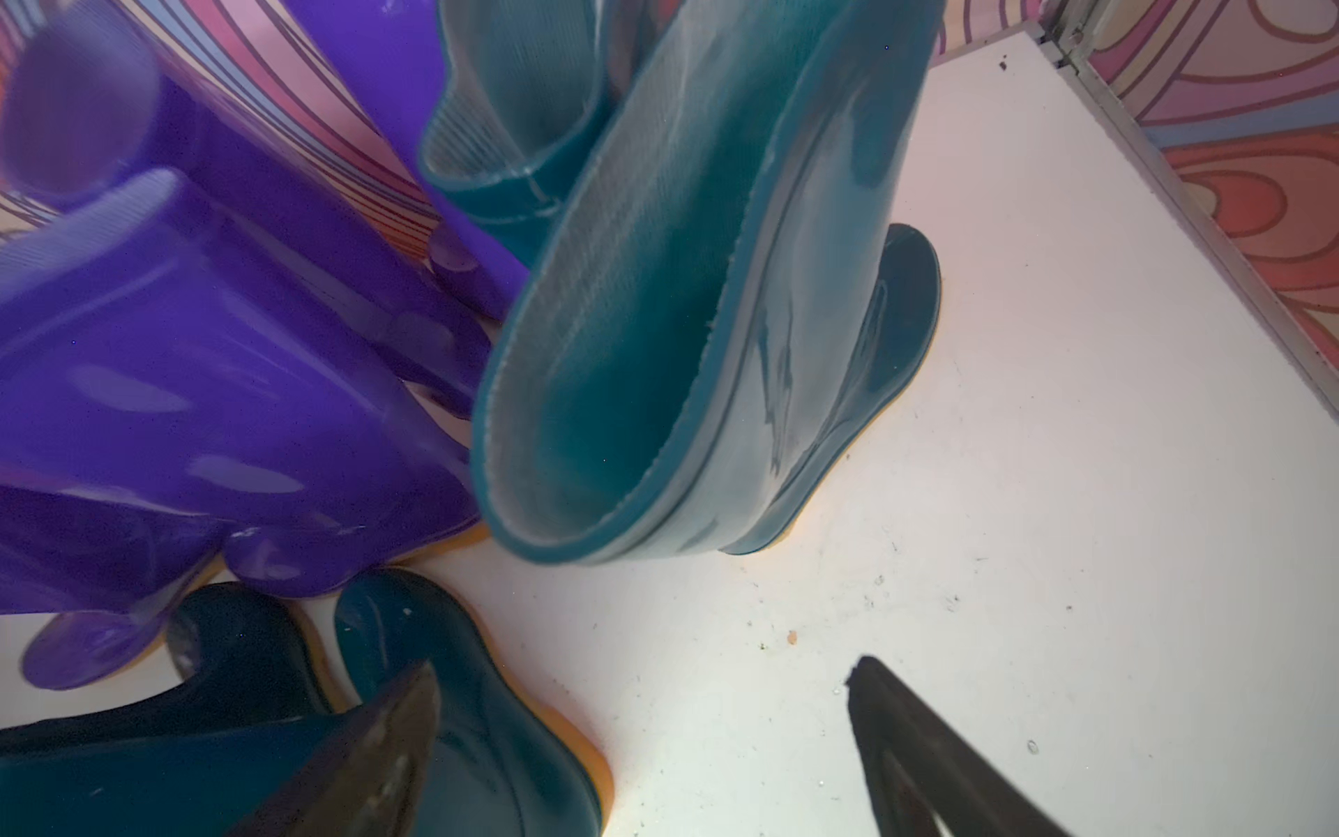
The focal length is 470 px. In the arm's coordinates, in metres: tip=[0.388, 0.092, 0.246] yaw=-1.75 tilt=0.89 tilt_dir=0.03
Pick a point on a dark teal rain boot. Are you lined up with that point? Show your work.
Dark teal rain boot: at (518, 777)
Spot straight below the gripper: (740, 647)
Offset right in the picture ≈ -0.116 m
Offset up in the picture ≈ -0.059 m
Picture right, in the arm's axes = (cos(yaw), sin(yaw)) = (cos(-1.75), sin(-1.75)) = (-0.178, -0.984)
Picture up, in the arm's axes = (-sin(yaw), cos(yaw)) = (0.984, -0.178)
Move = offset right × picture right + offset up × picture up = -0.116 × (-0.178, -0.984) + (-0.059) × (0.984, -0.178) = (-0.037, 0.125) m
Goal = tip + move = (0.388, 0.092) + (-0.037, 0.125) = (0.351, 0.217) m
Length of the move = √((-0.037)² + 0.125²) = 0.130 m
Lined up (within 0.02 m)? 0.130 ≥ 0.02, so no
